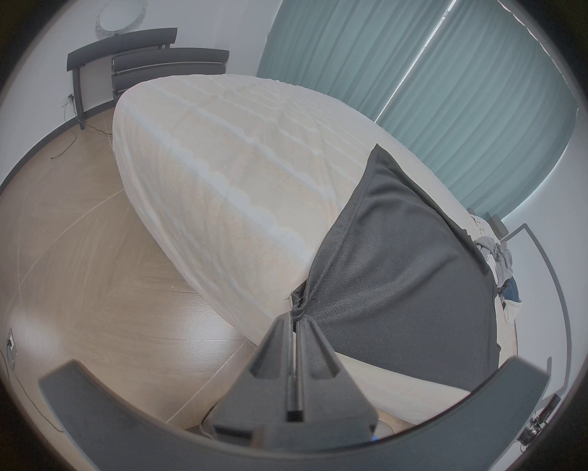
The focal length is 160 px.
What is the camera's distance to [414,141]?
1.13 m

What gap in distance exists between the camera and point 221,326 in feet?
1.35

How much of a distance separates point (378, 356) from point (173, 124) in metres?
0.35

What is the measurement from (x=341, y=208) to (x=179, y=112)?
10.63 inches

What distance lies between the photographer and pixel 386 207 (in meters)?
0.21

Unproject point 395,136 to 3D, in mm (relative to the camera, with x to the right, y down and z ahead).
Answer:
(990, -955, 1215)

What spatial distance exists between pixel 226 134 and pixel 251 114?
3.68 inches

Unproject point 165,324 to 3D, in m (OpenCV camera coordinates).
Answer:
(-0.368, 0.255, 0.344)

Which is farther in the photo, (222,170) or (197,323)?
(197,323)

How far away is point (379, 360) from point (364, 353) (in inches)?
0.91

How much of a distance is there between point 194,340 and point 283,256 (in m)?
0.46

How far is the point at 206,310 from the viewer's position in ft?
1.36

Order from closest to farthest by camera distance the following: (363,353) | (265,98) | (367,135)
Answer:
(363,353) → (265,98) → (367,135)

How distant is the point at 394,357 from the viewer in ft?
0.40

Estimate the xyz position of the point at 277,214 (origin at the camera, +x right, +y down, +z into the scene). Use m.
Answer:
(-0.013, -0.018, 0.134)

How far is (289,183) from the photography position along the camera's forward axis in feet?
0.52

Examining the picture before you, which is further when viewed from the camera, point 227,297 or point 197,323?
point 197,323

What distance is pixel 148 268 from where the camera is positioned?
1.304 ft

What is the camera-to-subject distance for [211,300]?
25.3 cm

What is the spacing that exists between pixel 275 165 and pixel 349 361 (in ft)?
0.68

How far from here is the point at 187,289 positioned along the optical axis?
0.42 m

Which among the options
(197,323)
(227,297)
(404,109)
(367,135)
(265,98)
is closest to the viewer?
(227,297)

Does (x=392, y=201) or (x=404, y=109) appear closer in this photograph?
(x=392, y=201)
